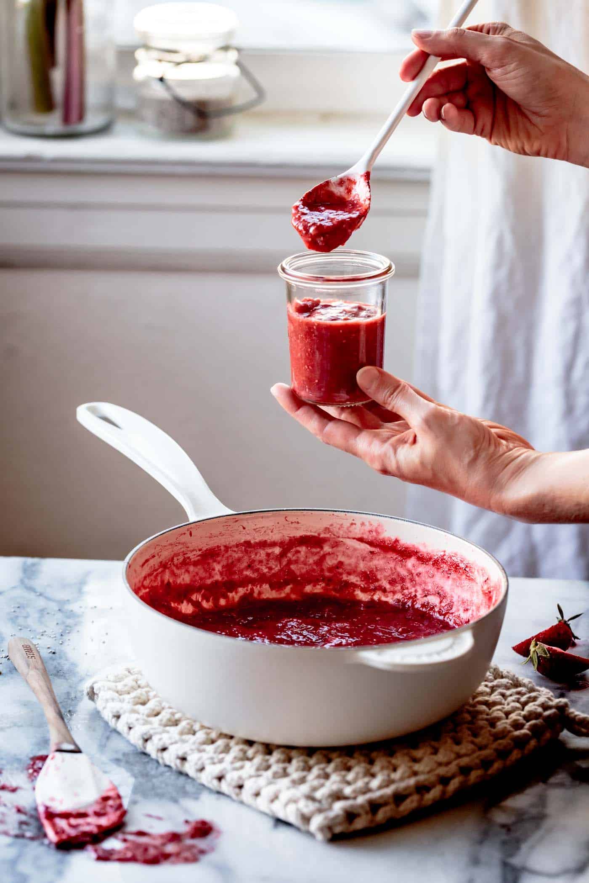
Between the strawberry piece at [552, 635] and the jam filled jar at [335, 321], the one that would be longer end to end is the jam filled jar.
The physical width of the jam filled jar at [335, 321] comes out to 60mm.
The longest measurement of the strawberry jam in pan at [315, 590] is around 203mm.
